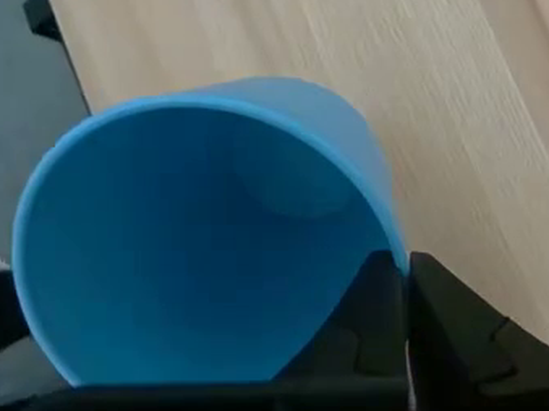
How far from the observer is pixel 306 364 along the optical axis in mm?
63

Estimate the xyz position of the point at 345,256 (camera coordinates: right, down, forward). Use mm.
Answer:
(24, 17, 173)

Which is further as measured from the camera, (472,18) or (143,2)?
(143,2)

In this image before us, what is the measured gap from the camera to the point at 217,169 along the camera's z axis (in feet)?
0.617

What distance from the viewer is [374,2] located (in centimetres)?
23.3

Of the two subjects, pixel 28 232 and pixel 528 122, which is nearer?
pixel 28 232

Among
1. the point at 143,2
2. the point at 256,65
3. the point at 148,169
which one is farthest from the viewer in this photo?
the point at 143,2

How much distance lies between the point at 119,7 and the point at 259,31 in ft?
0.264

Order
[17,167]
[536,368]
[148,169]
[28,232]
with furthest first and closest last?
1. [17,167]
2. [148,169]
3. [28,232]
4. [536,368]

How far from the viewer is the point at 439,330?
0.074 metres

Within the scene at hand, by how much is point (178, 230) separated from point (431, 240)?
115 mm

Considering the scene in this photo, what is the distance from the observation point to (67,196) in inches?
4.86

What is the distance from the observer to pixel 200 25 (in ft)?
0.880

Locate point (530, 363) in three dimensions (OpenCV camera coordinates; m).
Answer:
(0.031, 0.019, 0.060)

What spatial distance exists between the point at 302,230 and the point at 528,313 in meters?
0.106

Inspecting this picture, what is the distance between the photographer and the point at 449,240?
22.5 cm

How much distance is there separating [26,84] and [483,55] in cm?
149.9

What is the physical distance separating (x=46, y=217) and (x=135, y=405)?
0.297 feet

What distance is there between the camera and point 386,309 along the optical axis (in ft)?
0.253

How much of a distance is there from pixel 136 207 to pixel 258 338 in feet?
0.162

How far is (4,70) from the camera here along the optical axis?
1.529m

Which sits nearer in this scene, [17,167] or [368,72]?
[368,72]

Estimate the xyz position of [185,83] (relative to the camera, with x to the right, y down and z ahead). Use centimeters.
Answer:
(-4.3, -6.2, 27.3)
